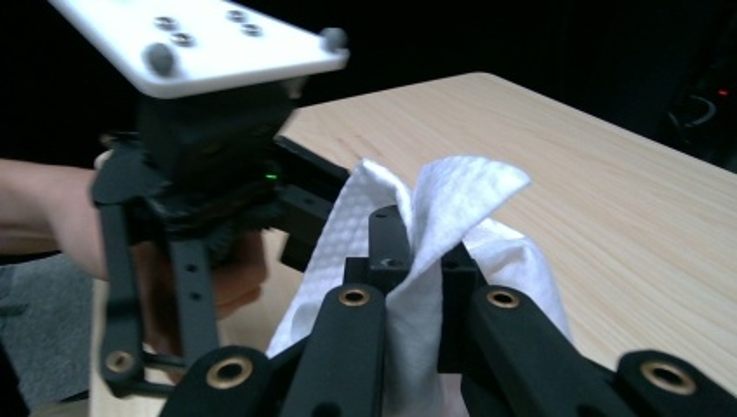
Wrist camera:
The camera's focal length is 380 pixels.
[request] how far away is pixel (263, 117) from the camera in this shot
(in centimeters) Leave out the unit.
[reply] 11.2
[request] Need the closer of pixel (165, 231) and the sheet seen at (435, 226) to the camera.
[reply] sheet seen at (435, 226)
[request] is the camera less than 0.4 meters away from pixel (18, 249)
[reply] yes
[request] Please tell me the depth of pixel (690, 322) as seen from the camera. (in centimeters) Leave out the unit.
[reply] 25.4
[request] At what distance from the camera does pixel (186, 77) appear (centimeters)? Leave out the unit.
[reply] 8.5
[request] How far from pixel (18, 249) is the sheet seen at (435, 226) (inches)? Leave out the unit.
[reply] 9.5
